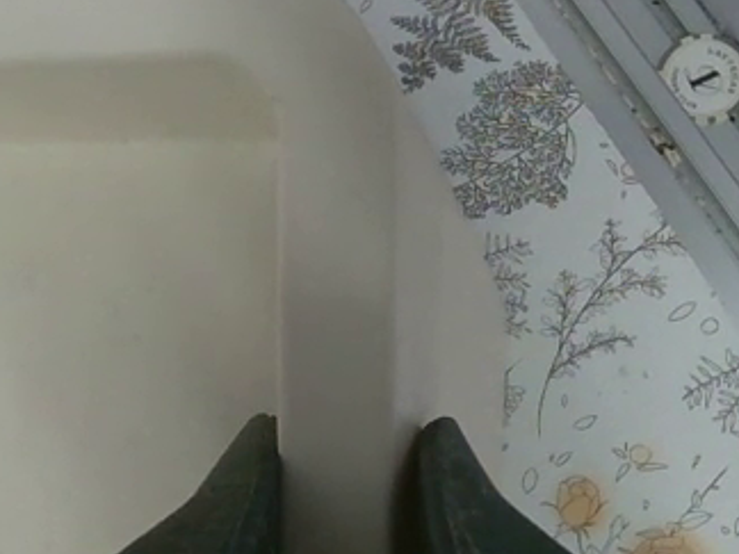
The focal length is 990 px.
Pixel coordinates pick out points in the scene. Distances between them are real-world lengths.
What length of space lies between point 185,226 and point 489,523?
8.4cm

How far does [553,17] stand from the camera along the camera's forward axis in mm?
425

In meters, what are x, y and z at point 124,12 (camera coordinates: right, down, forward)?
(-0.032, -0.034, 0.128)

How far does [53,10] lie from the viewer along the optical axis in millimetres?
130

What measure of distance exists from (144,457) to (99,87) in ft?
0.20

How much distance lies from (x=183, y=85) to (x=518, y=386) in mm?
269

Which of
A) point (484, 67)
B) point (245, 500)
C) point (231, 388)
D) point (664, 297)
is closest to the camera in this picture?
point (245, 500)

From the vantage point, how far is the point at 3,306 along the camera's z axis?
0.546 feet

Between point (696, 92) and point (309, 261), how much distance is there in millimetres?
332

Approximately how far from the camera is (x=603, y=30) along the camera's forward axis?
0.42 metres

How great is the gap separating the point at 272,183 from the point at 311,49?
0.04 m

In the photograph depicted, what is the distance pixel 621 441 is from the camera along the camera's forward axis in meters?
0.37

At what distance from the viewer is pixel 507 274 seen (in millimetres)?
391

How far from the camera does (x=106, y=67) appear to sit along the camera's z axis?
0.13m

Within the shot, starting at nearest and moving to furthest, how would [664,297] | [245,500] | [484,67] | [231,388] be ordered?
[245,500] < [231,388] < [664,297] < [484,67]

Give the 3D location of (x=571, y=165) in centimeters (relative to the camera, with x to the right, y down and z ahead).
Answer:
(7.9, -4.4, 39.2)

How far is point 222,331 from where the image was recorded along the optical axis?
16.0 centimetres

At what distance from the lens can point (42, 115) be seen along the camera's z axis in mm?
153

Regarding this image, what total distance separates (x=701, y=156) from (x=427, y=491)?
13.02 inches

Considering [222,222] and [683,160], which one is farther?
[683,160]

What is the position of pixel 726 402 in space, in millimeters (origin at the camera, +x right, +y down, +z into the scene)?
(134, 47, 370)

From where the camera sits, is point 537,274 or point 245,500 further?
point 537,274

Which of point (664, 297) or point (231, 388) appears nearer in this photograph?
point (231, 388)
